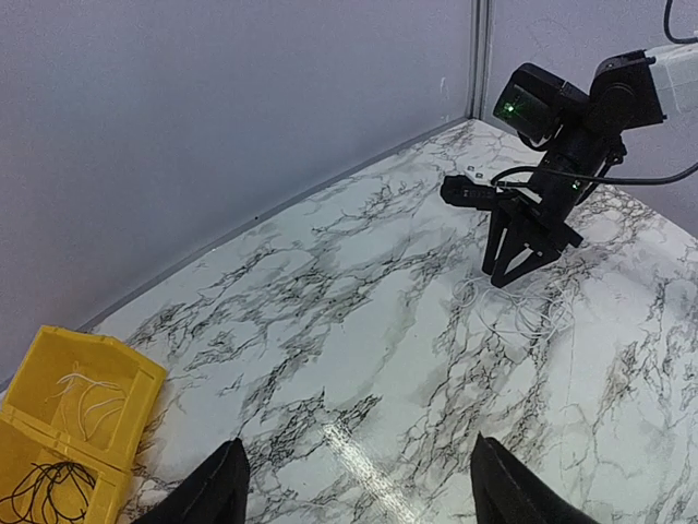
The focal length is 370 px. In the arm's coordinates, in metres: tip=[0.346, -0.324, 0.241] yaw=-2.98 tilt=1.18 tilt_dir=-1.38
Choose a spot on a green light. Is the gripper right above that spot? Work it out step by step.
Green light: pixel (507, 107)
Where the gripper would land: (377, 520)
Offset right in the picture ≈ 0.149 m
Offset up in the picture ≈ 0.308 m
Picture right, in the arm's axes = (cos(yaw), sin(yaw)) = (cos(-2.98), sin(-2.98)) = (-0.987, -0.161)
Picture up, in the arm's axes = (-sin(yaw), cos(yaw)) = (0.161, -0.987)
Move = offset right × picture right + offset up × picture up = 0.149 × (-0.987, -0.161) + 0.308 × (0.161, -0.987) = (-0.097, -0.328) m
Goal = tip + move = (0.346, -0.324) + (-0.097, -0.328) = (0.249, -0.652) m
Length of the move = √((-0.097)² + (-0.328)²) = 0.342 m
Lined up (within 0.02 m)? 0.342 ≥ 0.02, so no
